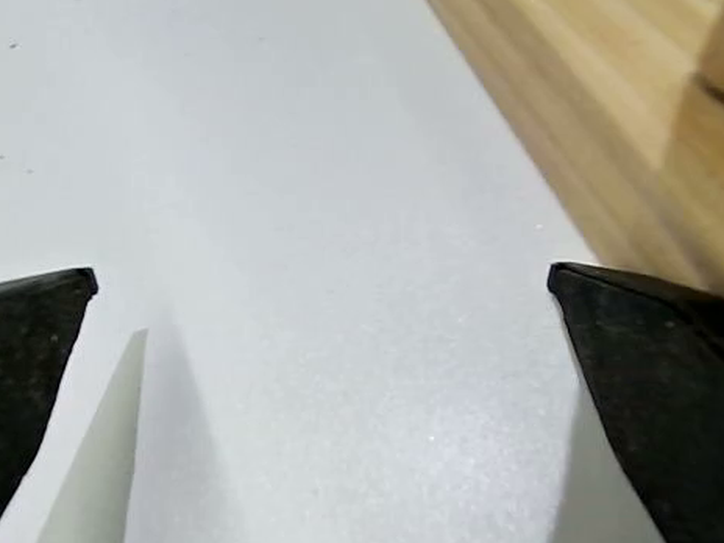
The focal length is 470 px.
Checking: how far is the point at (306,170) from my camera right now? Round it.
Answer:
approximately 0.14m
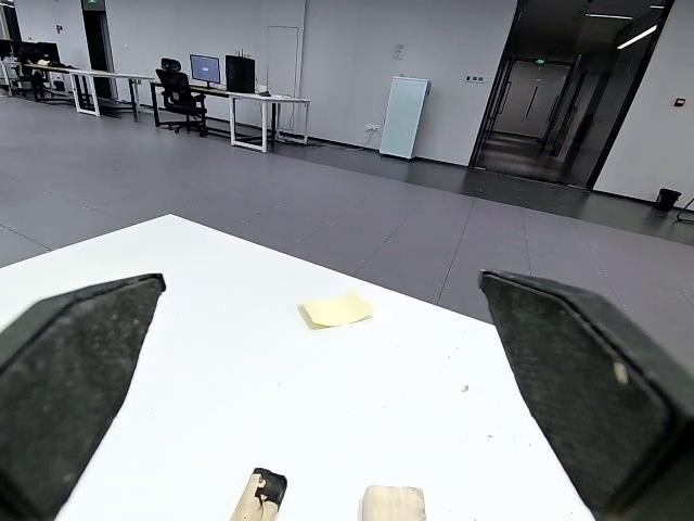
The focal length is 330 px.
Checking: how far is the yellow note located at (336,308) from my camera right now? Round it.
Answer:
approximately 0.43m
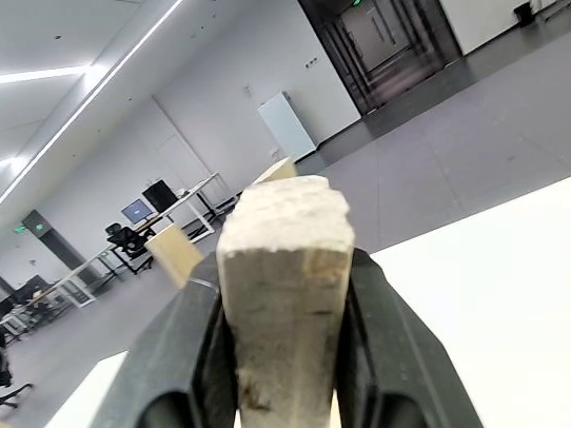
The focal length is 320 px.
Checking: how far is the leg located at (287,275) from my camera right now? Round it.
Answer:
approximately 0.06m
